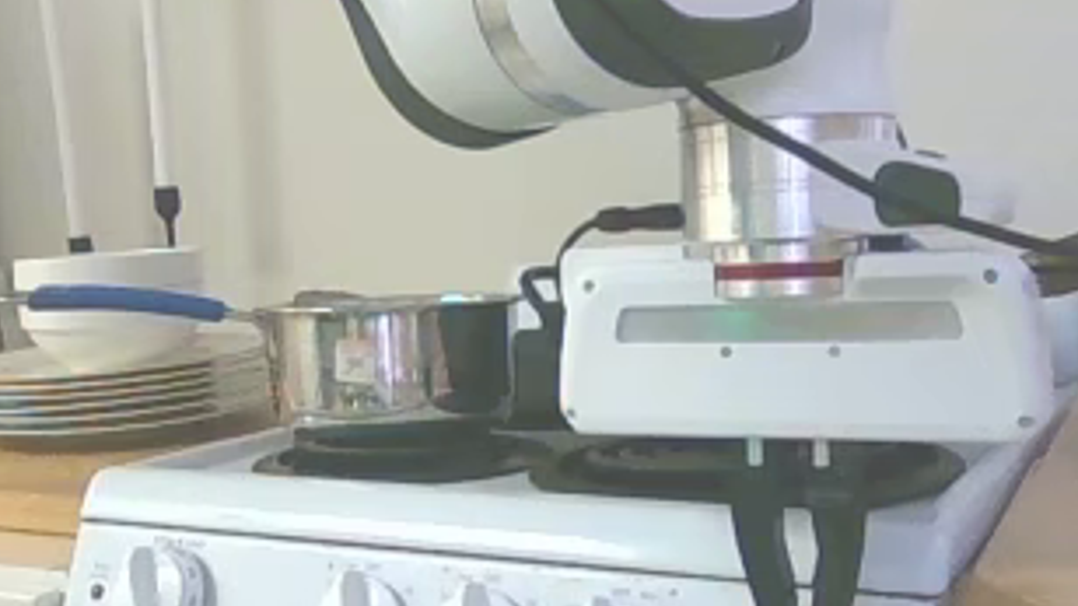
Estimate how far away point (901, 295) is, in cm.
52.4
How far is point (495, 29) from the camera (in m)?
0.486
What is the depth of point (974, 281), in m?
0.504
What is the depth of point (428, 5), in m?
0.516
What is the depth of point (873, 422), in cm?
53.1
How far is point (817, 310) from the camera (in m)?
0.540
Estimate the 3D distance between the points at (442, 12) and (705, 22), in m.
0.104
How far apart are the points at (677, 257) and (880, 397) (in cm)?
10.0
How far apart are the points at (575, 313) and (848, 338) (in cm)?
11.7
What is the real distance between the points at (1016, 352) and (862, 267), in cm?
6.3
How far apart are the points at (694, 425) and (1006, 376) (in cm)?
12.4
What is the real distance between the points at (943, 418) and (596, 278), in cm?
15.2
